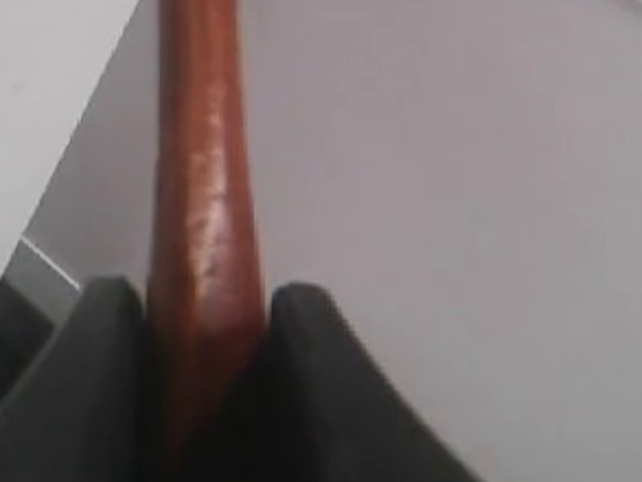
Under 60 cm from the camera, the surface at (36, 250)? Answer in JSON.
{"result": false}
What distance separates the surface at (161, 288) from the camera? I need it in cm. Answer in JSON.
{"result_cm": 10.7}
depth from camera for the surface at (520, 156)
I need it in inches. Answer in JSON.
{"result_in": 31.6}
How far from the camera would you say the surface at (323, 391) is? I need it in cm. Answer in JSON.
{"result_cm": 9.4}
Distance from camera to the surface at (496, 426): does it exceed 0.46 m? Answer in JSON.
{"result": true}
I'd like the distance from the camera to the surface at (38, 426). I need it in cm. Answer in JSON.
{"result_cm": 8.8}
